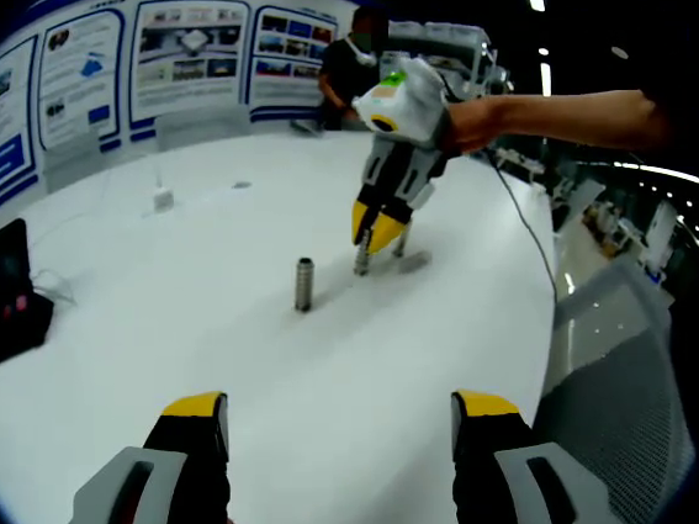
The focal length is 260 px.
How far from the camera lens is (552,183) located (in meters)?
3.841

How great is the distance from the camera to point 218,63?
143.5 centimetres

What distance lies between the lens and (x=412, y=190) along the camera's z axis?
9.66 inches

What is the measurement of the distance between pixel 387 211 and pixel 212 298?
0.200 meters

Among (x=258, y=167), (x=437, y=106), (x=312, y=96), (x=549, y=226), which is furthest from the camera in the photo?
(x=312, y=96)

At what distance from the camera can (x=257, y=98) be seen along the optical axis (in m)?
1.893

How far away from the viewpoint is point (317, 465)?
0.135 meters

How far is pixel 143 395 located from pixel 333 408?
0.155 meters

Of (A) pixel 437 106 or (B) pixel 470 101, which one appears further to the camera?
(B) pixel 470 101

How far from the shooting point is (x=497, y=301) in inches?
12.30

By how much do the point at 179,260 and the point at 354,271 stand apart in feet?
0.723

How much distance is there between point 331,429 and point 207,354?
0.390 feet

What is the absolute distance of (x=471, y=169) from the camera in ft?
3.708

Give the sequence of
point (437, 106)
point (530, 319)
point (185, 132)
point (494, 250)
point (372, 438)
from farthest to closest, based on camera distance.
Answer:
point (185, 132) → point (494, 250) → point (530, 319) → point (437, 106) → point (372, 438)

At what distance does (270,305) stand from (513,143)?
645.9 centimetres

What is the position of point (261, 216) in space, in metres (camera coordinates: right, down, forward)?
(-0.137, -0.073, 0.392)

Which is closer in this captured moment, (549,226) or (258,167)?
(258,167)

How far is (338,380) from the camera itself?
0.638 feet

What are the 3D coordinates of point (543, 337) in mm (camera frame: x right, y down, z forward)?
(257, 95, 265)

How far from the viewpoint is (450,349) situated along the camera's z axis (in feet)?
0.775

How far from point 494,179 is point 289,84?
2.034m

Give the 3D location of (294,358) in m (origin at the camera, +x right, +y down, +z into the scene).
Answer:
(-0.046, 0.080, 0.204)

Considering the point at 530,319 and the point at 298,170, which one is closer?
the point at 530,319
